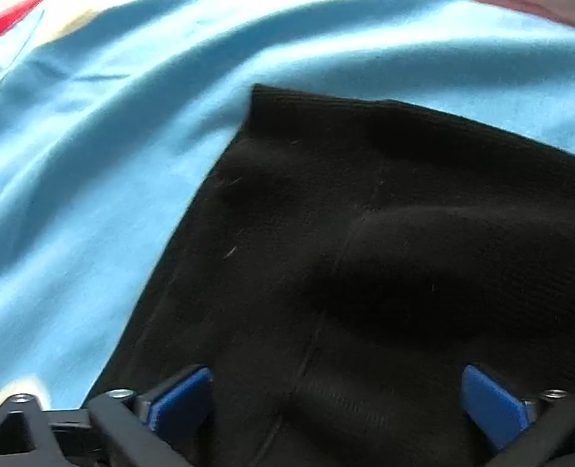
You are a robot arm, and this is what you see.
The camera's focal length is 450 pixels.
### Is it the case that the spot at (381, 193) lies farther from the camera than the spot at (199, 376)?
Yes

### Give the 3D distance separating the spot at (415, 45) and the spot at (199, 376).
7.5 in

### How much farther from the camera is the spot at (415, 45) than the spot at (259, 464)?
3.1 in

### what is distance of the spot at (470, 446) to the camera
5.2 in

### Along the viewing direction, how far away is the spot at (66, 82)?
10.6 in

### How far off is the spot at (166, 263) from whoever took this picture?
7.4 in

